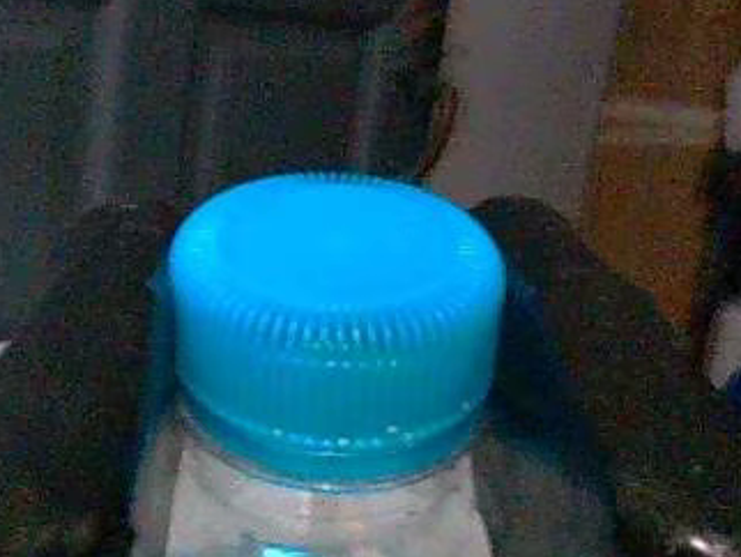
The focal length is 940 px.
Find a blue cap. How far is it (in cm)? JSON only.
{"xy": [337, 298], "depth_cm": 7.3}
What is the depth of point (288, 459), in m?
0.074
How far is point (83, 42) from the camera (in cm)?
59.7
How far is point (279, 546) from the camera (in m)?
0.079
